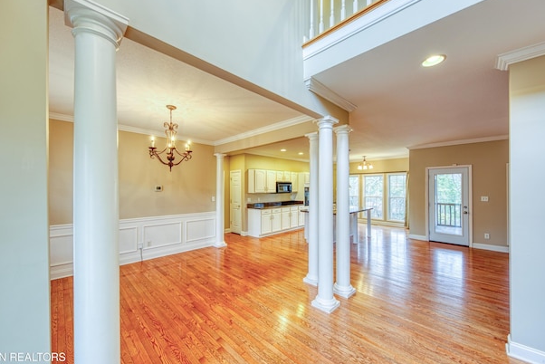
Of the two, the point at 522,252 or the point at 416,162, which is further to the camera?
the point at 416,162

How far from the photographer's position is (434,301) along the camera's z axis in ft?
9.60

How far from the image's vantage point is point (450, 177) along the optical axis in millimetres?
5800

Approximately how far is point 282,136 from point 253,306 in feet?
8.49

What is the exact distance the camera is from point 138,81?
245 cm

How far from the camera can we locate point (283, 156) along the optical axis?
7.54 m

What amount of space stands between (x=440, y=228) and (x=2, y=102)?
296 inches

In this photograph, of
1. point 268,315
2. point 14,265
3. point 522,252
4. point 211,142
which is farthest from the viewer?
point 211,142

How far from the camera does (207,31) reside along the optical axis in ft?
4.93

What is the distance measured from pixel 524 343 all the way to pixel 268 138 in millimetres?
3820

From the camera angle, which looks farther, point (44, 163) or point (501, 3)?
point (501, 3)

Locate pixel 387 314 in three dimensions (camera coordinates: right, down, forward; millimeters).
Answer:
(1321, 1531, 2629)

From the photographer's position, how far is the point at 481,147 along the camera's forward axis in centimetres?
532

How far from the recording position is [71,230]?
3856mm

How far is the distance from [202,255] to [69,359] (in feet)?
9.50

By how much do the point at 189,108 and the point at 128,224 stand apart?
270 cm

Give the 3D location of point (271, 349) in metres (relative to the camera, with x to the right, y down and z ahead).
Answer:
(-0.01, 1.52, 2.08)

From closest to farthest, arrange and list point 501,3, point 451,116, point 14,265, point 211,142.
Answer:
point 14,265 < point 501,3 < point 451,116 < point 211,142

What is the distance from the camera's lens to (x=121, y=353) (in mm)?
2037

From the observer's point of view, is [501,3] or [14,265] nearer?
[14,265]

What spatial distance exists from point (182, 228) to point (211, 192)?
1.09 metres

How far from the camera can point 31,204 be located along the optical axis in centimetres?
89

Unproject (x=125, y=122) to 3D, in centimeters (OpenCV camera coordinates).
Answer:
(-263, -106, 409)
